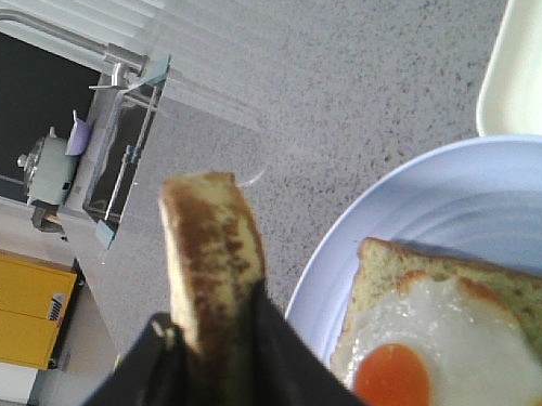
How far should I advance the hand so its fingertips are level with the round pale blue plate @ x=475, y=198 in centimeters? Leave out the unit. -> 12.0
how far sideways is the round pale blue plate @ x=475, y=198 from the tool tip
[centimeters] -> right 11.2
